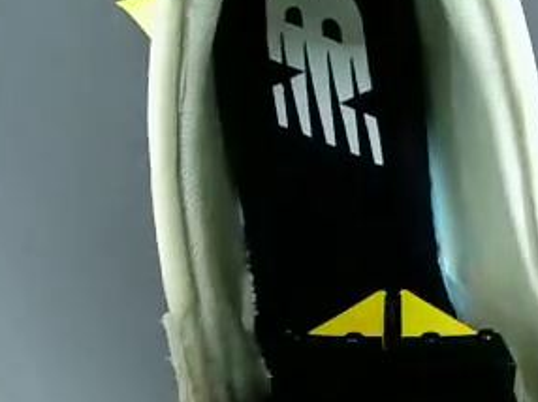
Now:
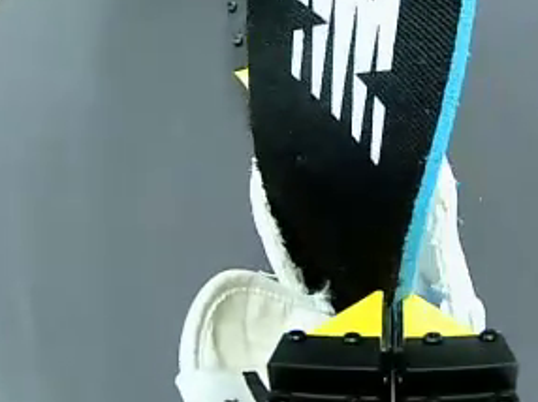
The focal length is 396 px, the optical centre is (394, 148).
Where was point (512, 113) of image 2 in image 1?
out of view
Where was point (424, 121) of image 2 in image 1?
moved
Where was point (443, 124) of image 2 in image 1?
moved
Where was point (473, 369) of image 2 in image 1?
on the gripper
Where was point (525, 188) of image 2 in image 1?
out of view
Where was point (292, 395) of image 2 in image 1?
on the gripper
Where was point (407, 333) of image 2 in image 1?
on the gripper
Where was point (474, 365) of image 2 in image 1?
on the gripper
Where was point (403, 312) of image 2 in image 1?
on the gripper
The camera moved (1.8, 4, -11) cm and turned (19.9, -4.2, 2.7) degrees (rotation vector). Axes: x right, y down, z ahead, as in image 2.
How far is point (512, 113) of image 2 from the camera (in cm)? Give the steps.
Match in image 1: out of view, so can't triangulate
Estimated depth: about 26.7 cm
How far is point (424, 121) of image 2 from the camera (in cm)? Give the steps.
Match in image 1: it moved, so can't triangulate
Estimated depth: about 9.7 cm
